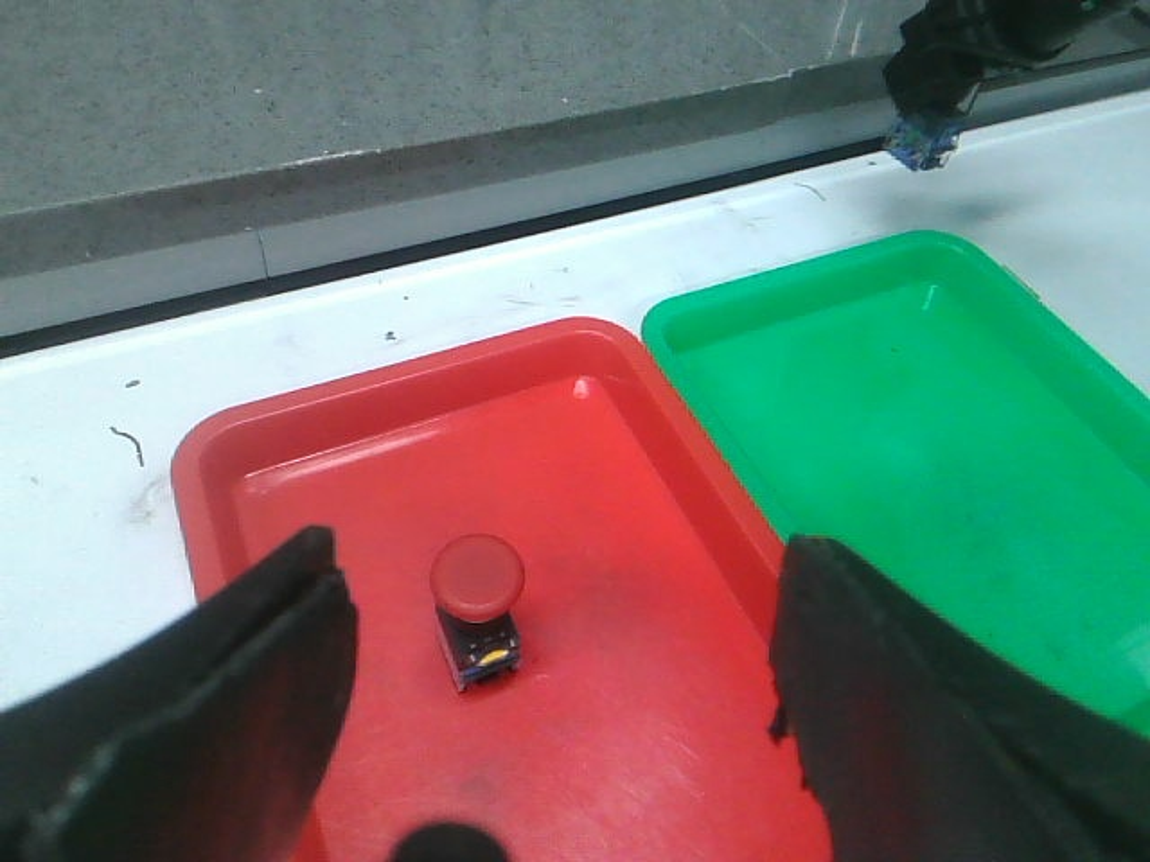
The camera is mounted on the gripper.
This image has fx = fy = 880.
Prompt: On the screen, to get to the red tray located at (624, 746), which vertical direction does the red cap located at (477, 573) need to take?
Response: Down.

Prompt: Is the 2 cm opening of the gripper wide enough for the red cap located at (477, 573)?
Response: Nope.

